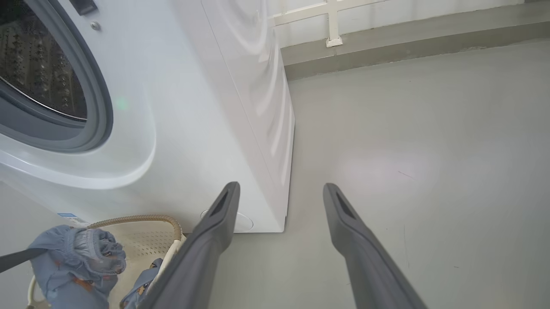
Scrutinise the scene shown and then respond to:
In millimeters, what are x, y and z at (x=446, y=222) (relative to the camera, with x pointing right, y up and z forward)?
(318, -126, 389)

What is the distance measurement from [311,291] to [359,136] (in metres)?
0.42

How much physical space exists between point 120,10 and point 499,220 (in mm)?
617

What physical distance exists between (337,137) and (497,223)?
0.38 m

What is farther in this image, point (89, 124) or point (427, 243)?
point (427, 243)

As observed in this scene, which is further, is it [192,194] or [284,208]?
[284,208]

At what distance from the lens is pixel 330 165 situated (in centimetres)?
56.0

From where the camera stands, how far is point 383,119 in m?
0.63

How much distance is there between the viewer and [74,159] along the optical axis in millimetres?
360

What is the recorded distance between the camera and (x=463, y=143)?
499 millimetres

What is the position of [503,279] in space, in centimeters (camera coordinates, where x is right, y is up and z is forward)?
(35.1, -19.2, 30.7)

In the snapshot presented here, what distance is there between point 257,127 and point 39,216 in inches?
35.56

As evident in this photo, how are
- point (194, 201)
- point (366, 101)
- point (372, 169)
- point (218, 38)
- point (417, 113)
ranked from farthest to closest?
point (366, 101)
point (417, 113)
point (372, 169)
point (194, 201)
point (218, 38)

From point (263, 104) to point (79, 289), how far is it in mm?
410

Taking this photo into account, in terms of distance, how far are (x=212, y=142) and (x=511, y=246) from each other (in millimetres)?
503

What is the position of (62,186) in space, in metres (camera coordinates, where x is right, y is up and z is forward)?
(-0.415, -0.061, 0.397)

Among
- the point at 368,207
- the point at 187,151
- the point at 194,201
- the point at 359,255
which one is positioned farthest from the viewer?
the point at 368,207

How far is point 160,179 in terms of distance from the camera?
0.34 metres

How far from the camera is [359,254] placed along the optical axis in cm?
6.9

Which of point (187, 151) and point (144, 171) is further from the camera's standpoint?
point (144, 171)

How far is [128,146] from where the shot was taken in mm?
320

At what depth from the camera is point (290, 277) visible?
0.39 m

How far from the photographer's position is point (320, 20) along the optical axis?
94.1 cm
